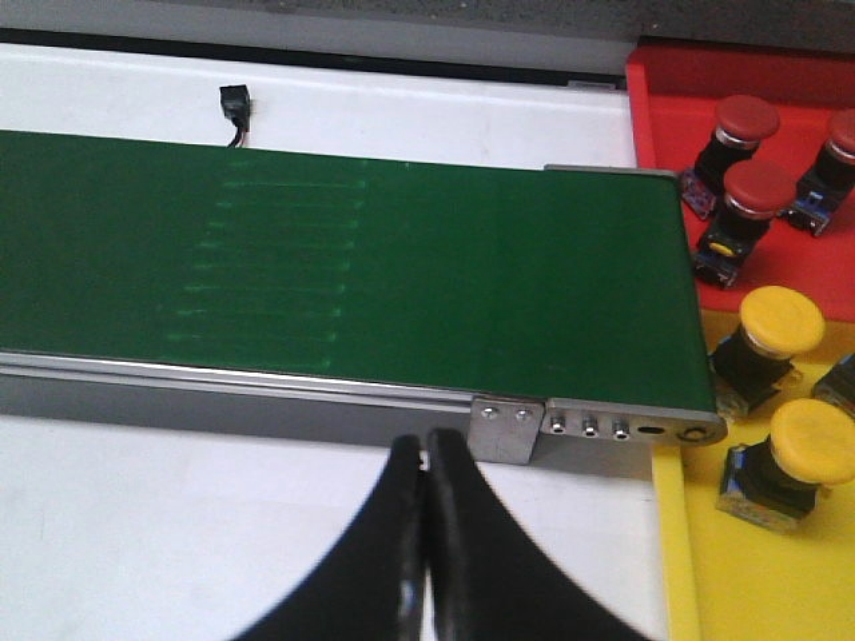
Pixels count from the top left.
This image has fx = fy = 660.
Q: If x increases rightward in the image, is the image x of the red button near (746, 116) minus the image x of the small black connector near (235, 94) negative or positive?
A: positive
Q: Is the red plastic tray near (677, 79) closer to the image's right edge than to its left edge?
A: yes
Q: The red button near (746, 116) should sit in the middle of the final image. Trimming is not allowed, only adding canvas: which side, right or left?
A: right
